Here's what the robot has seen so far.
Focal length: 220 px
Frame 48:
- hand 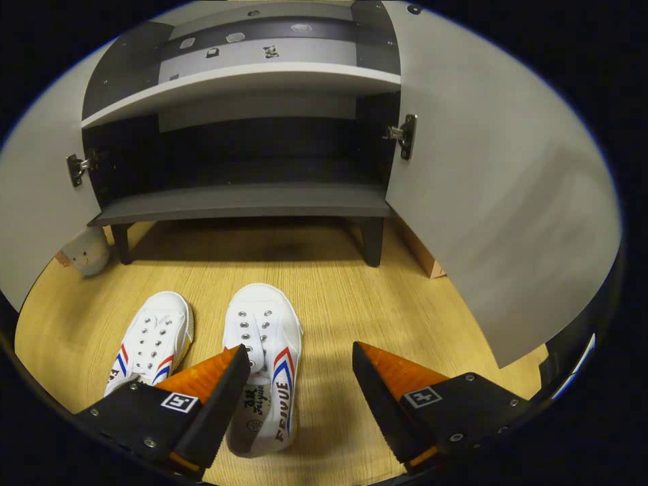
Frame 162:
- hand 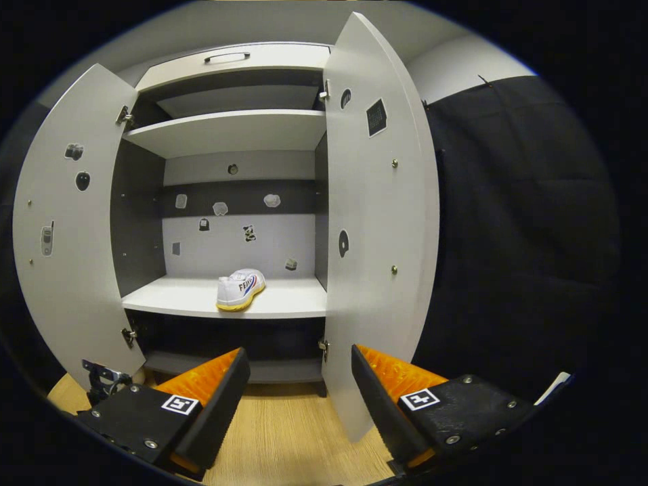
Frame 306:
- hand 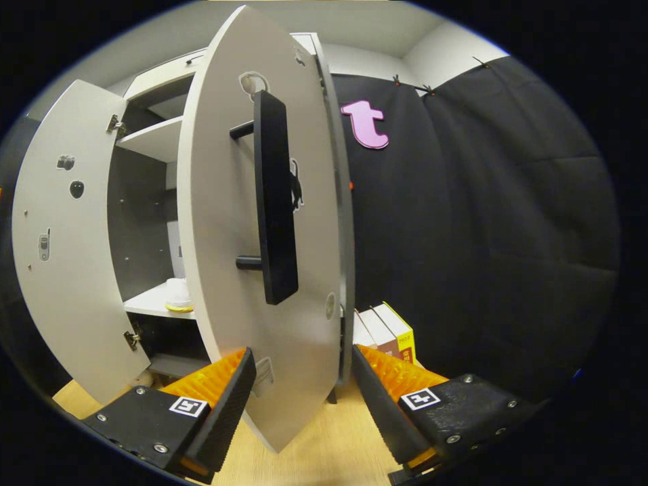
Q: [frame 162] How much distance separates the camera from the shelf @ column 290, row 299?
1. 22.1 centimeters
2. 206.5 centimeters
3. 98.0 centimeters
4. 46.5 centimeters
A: 4
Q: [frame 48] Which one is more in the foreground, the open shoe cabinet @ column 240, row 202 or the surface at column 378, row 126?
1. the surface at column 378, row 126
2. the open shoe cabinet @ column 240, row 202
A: 2
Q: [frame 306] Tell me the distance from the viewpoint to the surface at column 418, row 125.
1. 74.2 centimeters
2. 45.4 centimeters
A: 1
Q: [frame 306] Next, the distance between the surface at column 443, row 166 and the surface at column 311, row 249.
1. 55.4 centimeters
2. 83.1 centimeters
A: 2
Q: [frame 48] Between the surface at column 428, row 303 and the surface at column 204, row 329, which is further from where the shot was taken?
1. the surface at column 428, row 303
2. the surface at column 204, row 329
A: 1
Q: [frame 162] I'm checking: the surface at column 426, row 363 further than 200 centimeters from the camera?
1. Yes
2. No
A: 2
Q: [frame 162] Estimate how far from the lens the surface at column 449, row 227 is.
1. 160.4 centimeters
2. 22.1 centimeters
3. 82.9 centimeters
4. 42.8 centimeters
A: 3
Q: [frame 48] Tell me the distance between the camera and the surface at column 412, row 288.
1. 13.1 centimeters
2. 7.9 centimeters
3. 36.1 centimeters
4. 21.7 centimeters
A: 3
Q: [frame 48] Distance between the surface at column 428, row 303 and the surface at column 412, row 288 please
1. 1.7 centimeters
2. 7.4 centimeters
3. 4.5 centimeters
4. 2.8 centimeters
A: 3
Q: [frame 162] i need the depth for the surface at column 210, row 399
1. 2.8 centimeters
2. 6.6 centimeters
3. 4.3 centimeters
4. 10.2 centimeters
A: 2
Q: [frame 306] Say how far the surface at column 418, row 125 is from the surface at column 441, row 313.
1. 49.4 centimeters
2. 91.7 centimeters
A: 2
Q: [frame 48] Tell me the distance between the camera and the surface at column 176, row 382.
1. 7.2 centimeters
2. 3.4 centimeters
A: 1
